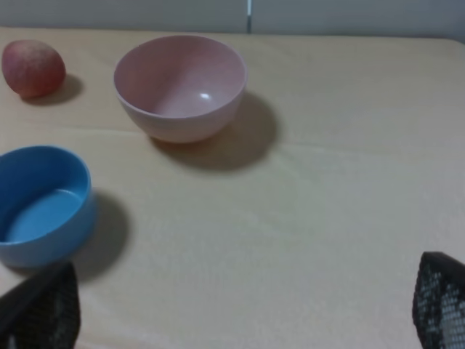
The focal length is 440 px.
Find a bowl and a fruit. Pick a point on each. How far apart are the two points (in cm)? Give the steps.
Bowl: pixel (179, 87), depth ~ 56.5 cm
Fruit: pixel (33, 67), depth ~ 53.3 cm
Difference across the image ~ 17.1 cm
Depth difference = 56.5 - 53.3 = 3.2 cm
Total distance = sqrt(difference across the image**2 + depth difference**2) = sqrt(17.1**2 + 3.2**2) = 17.4 cm
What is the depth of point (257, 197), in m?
0.469
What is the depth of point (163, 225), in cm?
44.7
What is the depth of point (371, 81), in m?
0.596
